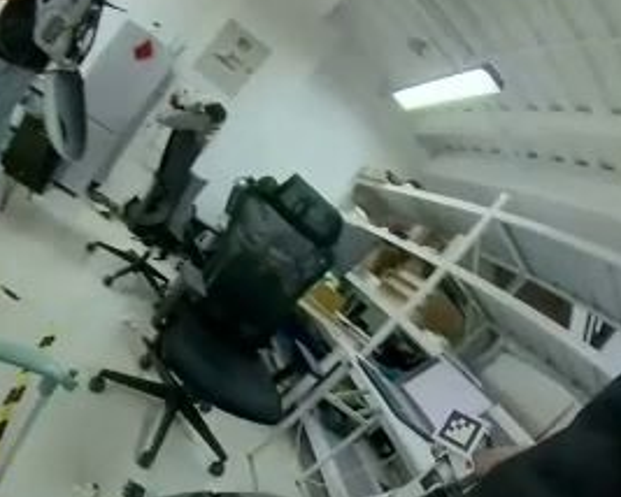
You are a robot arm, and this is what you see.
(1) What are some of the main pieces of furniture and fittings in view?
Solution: Office chairs, shelving unit, ceiling light
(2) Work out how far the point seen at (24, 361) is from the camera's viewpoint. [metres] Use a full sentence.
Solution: The depth at the point seen at (24, 361) is 0.27 metres.
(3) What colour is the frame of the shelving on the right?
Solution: White
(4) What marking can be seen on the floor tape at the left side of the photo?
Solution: The tape has yellow and black stripes.
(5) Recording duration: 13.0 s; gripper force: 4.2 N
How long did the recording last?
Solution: The recording lasted 13.0 s.
